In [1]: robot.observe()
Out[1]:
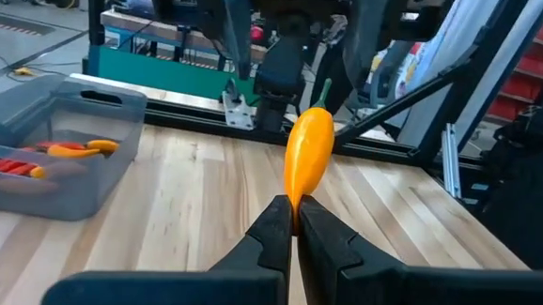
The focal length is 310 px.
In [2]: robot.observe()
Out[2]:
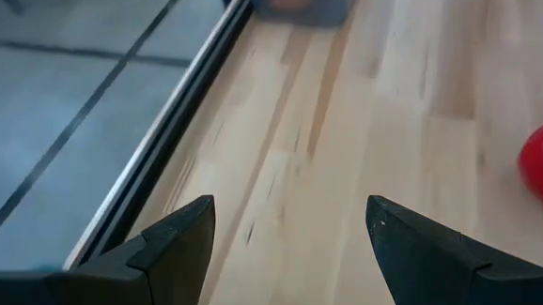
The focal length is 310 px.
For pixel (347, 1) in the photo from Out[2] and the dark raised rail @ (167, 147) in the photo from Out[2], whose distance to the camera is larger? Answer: Pixel (347, 1) in the photo from Out[2].
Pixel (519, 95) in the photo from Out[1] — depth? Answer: Approx. 353 cm.
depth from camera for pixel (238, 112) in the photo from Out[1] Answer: Approx. 62 cm.
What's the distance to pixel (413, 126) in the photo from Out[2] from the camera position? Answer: Approx. 29 cm.
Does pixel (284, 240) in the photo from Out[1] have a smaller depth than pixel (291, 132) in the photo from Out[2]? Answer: Yes.
